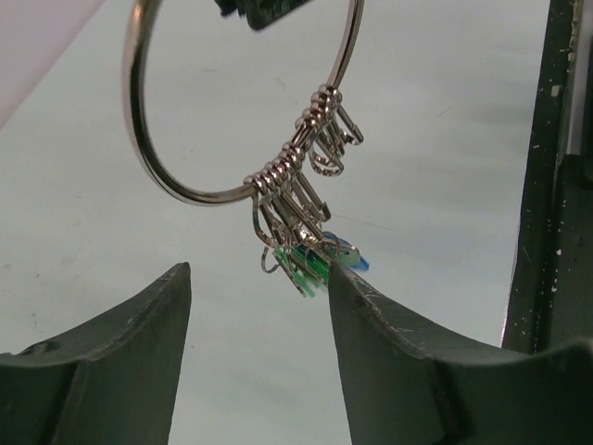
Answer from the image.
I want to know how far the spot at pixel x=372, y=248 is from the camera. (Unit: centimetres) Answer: 36.7 centimetres
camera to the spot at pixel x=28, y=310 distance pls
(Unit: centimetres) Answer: 40.6 centimetres
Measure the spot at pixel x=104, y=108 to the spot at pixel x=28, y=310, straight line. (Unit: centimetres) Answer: 29.4 centimetres
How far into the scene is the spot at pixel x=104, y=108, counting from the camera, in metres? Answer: 0.548 metres
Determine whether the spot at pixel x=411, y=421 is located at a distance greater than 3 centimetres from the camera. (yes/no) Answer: Yes
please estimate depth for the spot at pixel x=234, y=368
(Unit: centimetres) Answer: 33.6 centimetres
